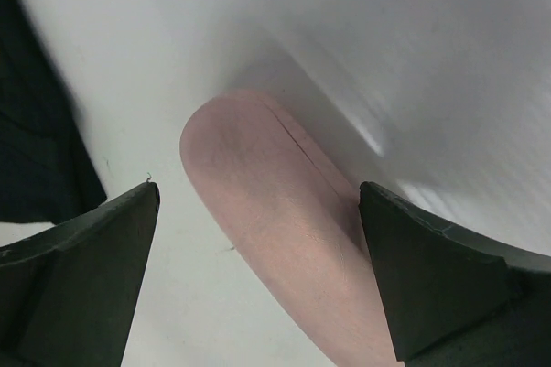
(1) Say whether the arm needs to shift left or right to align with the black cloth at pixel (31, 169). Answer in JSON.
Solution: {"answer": "left"}
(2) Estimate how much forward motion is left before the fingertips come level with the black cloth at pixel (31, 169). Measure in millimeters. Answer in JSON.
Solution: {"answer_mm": 86}
